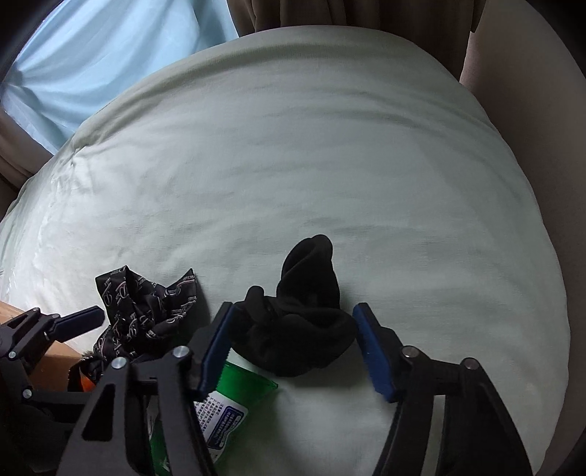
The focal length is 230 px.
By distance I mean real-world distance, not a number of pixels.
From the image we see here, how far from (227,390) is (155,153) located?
0.265 metres

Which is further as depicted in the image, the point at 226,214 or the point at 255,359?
the point at 226,214

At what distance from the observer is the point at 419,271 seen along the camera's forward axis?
0.427 feet

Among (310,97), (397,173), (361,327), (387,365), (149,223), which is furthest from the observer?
(310,97)

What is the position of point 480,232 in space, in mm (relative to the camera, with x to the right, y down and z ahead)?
(145, -14, 131)

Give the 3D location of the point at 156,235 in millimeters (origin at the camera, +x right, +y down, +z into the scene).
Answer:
(-122, -13, 174)

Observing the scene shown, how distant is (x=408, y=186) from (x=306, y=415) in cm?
17.5

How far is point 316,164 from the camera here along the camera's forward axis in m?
0.173

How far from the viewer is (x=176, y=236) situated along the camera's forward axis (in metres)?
0.169

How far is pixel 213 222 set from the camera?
168mm

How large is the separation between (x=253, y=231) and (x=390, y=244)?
0.313 ft

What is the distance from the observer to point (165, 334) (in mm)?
111

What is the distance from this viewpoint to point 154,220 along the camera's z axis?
0.592ft

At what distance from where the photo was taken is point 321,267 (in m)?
0.105

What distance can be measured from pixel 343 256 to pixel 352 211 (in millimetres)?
34

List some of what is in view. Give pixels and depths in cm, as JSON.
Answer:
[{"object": "pale bed sheet", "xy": [293, 164], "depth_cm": 17.6}, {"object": "whole black sock", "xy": [303, 329], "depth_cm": 9.5}]

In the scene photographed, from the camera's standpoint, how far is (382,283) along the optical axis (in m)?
0.132

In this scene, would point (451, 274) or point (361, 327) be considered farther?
point (451, 274)
